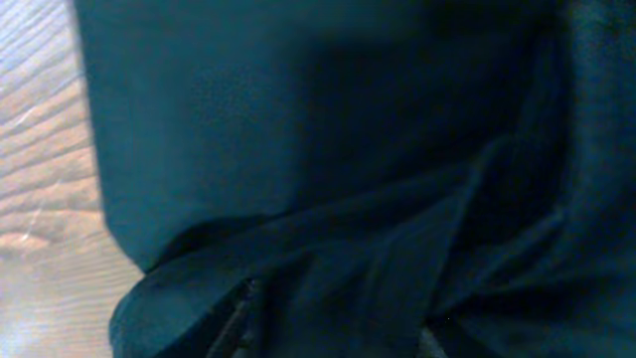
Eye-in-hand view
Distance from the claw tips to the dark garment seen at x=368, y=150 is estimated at 4.6cm.
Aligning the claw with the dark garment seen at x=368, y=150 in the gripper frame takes 1.6cm right and 3.6cm up.
